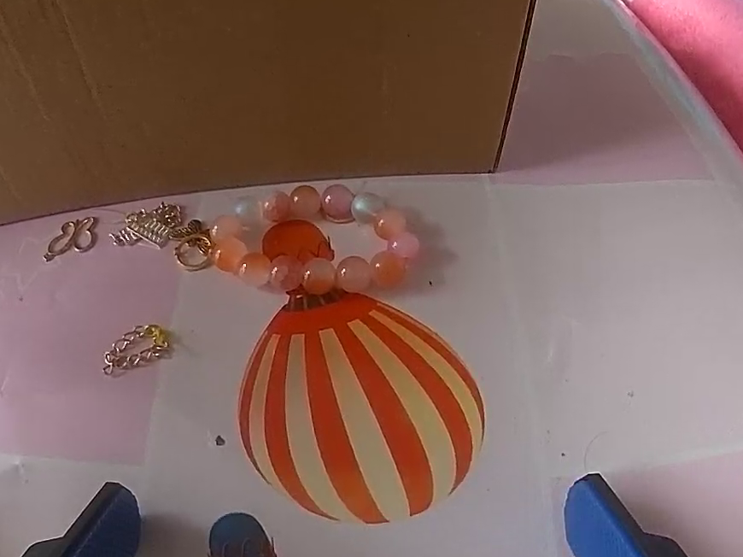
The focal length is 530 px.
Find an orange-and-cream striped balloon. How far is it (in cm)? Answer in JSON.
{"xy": [357, 412], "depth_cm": 12.5}
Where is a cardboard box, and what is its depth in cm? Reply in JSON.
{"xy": [310, 3], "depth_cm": 11.1}
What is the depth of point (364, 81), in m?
0.13
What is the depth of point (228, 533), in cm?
11.0
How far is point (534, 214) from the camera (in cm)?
15.7
